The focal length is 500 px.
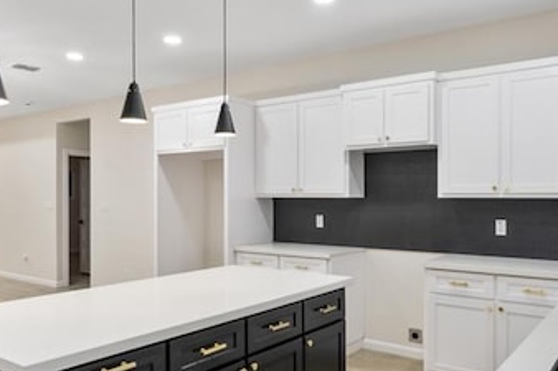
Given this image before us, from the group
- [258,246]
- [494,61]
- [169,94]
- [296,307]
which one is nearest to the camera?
[296,307]

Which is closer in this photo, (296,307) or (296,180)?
(296,307)

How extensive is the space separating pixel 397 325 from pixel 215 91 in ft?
11.0

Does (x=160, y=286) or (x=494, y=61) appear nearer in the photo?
(x=160, y=286)

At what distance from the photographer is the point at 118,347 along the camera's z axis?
1662 mm

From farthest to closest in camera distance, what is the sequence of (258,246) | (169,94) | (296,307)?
(169,94) → (258,246) → (296,307)

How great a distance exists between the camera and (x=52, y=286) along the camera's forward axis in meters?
7.80

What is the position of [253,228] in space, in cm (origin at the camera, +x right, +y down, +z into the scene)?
(-26, 44, 508)

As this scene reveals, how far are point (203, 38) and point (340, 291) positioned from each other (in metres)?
2.78

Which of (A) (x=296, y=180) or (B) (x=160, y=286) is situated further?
(A) (x=296, y=180)

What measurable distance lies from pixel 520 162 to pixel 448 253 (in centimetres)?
100

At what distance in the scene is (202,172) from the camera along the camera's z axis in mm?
6030

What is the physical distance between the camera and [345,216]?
4.81 metres

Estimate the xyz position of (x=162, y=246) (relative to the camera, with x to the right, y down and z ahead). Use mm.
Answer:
(-1276, 674, 5461)

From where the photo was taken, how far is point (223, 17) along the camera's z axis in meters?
4.04

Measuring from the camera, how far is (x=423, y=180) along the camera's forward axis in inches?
172

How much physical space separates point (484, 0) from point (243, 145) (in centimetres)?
237

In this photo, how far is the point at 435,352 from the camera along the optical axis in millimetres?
3658

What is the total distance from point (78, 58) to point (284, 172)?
2.44 metres

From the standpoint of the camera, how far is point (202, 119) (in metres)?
5.08

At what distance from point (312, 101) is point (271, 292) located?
257cm

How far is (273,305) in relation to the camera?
233 centimetres

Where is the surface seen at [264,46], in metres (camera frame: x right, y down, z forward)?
(-0.14, -1.30, 4.81)
